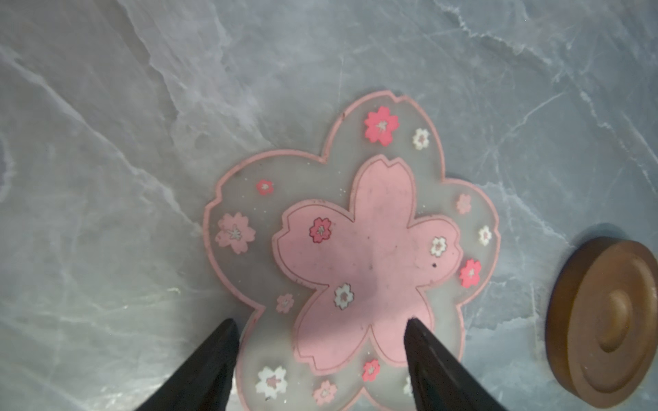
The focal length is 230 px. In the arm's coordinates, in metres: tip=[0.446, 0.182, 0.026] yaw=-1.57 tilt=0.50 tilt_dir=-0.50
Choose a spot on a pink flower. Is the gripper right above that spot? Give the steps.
Pink flower: pixel (382, 123)
Where the gripper would land: (311, 314)
Error right in the picture: about 0.035 m
Error up in the picture: about 0.084 m
Picture right, in the arm's axes = (cos(yaw), sin(yaw)) = (cos(-1.57), sin(-1.57)) = (0.001, -1.000)
Picture up, in the arm's axes = (-sin(yaw), cos(yaw)) = (1.000, 0.001)
Move = error right * picture right + error up * picture up = 0.035 * (0.001, -1.000) + 0.084 * (1.000, 0.001) = (0.084, -0.035) m
Goal = tip + move = (0.446, 0.182) + (0.084, -0.035) = (0.530, 0.147) m
Length of the move = sqrt(0.084^2 + (-0.035)^2) = 0.091 m
Lined up (within 0.02 m)? 0.091 >= 0.02, so no
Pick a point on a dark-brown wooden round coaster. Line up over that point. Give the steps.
Dark-brown wooden round coaster: pixel (586, 340)
Where the gripper would land: (311, 314)
Error right in the picture: about 0.182 m
Error up in the picture: about -0.038 m
Picture right, in the arm's axes = (cos(yaw), sin(yaw)) = (cos(-1.57), sin(-1.57)) = (0.001, -1.000)
Picture up, in the arm's axes = (-sin(yaw), cos(yaw)) = (1.000, 0.001)
Move = error right * picture right + error up * picture up = 0.182 * (0.001, -1.000) + (-0.038) * (1.000, 0.001) = (-0.038, -0.182) m
Goal = tip + move = (0.446, 0.182) + (-0.038, -0.182) = (0.408, 0.000) m
Length of the move = sqrt((-0.038)^2 + (-0.182)^2) = 0.186 m
Lined up before the move (within 0.02 m)? 0.186 >= 0.02, so no
